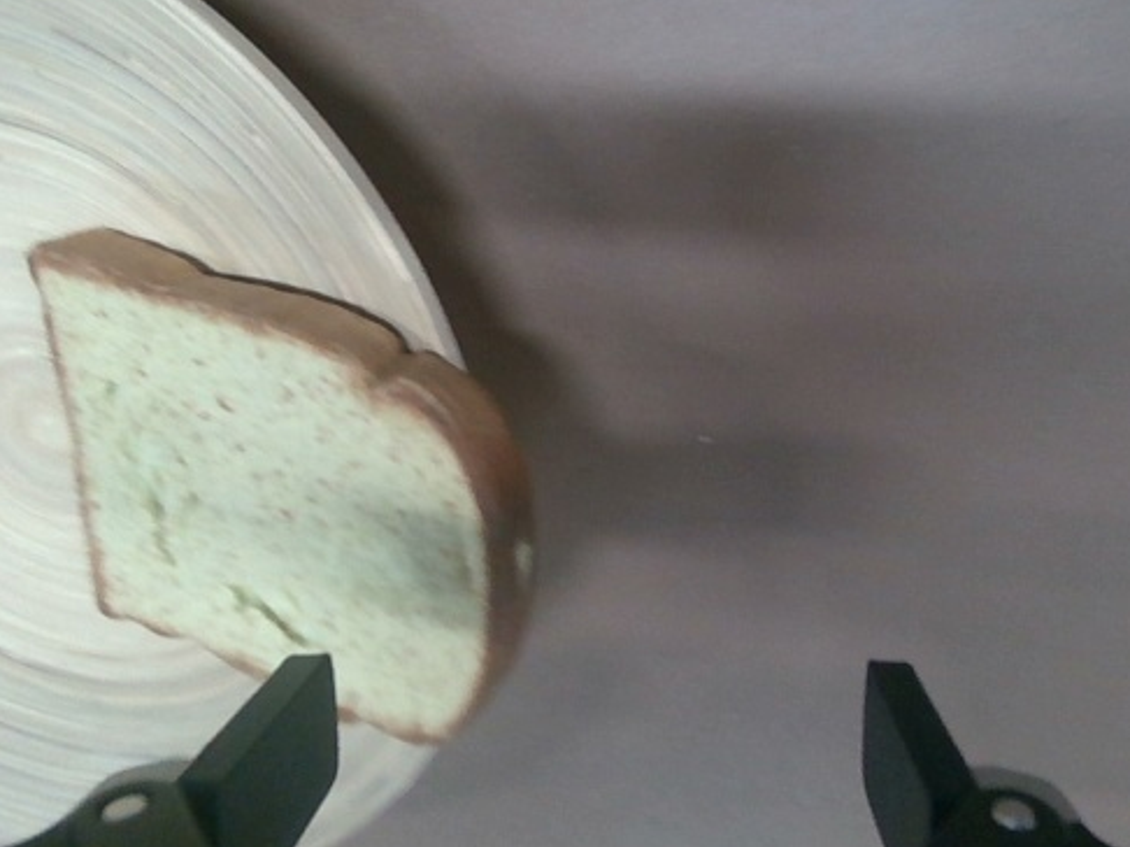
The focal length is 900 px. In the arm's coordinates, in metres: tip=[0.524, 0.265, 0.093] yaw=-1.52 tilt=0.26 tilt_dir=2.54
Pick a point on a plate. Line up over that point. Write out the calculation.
Plate: pixel (87, 96)
Going straight down, the gripper lands at: (681, 460)
Gap right in the picture ~ -0.148 m
Gap up in the picture ~ 0.100 m
Picture right, in the arm's axes = (cos(yaw), sin(yaw)) = (cos(-1.52), sin(-1.52)) = (0.051, -0.999)
Picture up, in the arm's axes = (-sin(yaw), cos(yaw)) = (0.999, 0.051)
Move = gap right * picture right + gap up * picture up = -0.148 * (0.051, -0.999) + 0.100 * (0.999, 0.051) = (0.092, 0.153) m
New position = tip + move = (0.524, 0.265) + (0.092, 0.153) = (0.616, 0.418) m
Length of the move = sqrt(0.092**2 + 0.153**2) = 0.179 m
Lined up before moving (within 0.02 m)? 0.179 >= 0.02, so no
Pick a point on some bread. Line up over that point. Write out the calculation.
Bread: pixel (303, 485)
Going straight down, the gripper lands at: (681, 460)
Gap right in the picture ~ -0.087 m
Gap up in the picture ~ 0.009 m, ignoring height (the point only appears below the landing spot because of the viewpoint)
Picture right, in the arm's axes = (cos(yaw), sin(yaw)) = (cos(-1.52), sin(-1.52)) = (0.051, -0.999)
Picture up, in the arm's axes = (-sin(yaw), cos(yaw)) = (0.999, 0.051)
Move = gap right * picture right + gap up * picture up = -0.087 * (0.051, -0.999) + 0.009 * (0.999, 0.051) = (0.005, 0.087) m
New position = tip + move = (0.524, 0.265) + (0.005, 0.087) = (0.529, 0.352) m
Length of the move = sqrt(0.005**2 + 0.087**2) = 0.087 m
Lined up before moving (within 0.02 m)? 0.087 >= 0.02, so no
